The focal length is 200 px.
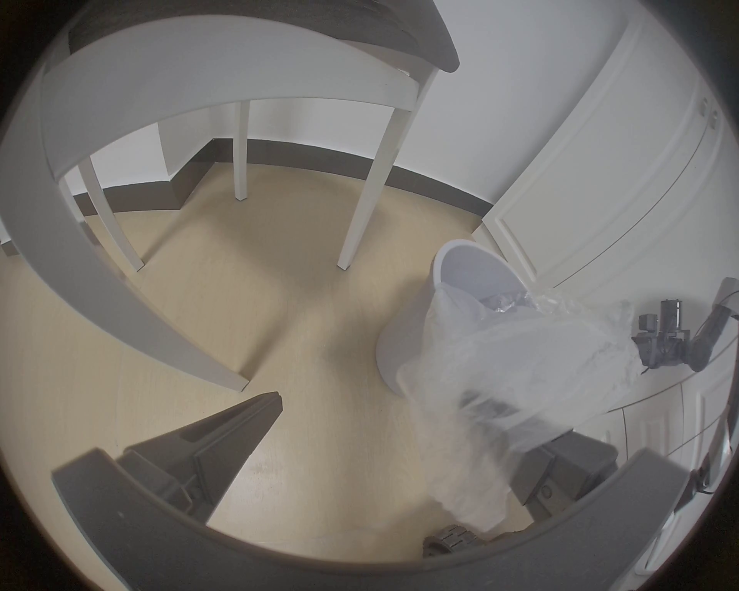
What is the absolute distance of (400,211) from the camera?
70.1cm

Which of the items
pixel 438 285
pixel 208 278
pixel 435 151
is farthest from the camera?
pixel 435 151

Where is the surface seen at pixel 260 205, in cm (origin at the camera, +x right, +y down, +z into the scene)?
(-30.5, -25.4, 49.0)

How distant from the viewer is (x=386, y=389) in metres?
0.36

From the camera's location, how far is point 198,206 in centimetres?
41.7

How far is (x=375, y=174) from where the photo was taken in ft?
0.94

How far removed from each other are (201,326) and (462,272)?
1.568 feet

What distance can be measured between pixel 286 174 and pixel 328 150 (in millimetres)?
175

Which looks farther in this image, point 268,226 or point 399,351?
point 268,226

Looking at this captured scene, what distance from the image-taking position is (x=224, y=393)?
26.2cm

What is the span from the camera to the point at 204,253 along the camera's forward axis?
365 mm

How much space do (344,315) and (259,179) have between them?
0.54 m

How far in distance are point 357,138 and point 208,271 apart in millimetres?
633

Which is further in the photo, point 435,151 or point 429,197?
point 429,197

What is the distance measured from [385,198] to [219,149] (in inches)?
25.21

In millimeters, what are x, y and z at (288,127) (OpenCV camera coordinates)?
(-264, -554, 506)

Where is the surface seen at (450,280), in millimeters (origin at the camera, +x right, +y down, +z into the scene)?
(144, -27, 334)

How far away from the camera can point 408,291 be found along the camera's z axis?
0.51 m

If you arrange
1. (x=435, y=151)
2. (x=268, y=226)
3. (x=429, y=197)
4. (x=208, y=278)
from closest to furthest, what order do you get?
(x=208, y=278) → (x=268, y=226) → (x=435, y=151) → (x=429, y=197)

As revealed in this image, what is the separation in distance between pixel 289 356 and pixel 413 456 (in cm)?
30.3

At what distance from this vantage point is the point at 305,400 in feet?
1.00

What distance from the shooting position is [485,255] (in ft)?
0.95

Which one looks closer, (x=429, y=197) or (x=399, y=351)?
(x=399, y=351)
